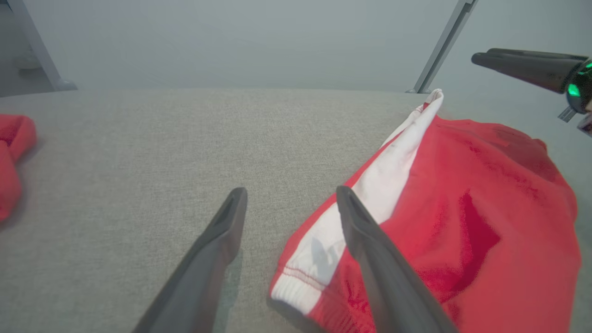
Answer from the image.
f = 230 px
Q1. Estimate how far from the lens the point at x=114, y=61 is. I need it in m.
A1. The camera is 0.482m from the point at x=114, y=61.

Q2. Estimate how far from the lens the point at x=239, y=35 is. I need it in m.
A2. The camera is 0.507m from the point at x=239, y=35.

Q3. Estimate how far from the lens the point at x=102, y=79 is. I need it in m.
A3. The camera is 0.502m from the point at x=102, y=79.

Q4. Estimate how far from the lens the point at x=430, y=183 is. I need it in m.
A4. The camera is 0.178m from the point at x=430, y=183.

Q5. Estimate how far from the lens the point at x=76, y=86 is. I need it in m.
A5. The camera is 0.499m from the point at x=76, y=86.

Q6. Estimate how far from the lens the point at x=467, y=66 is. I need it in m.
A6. The camera is 0.709m from the point at x=467, y=66.

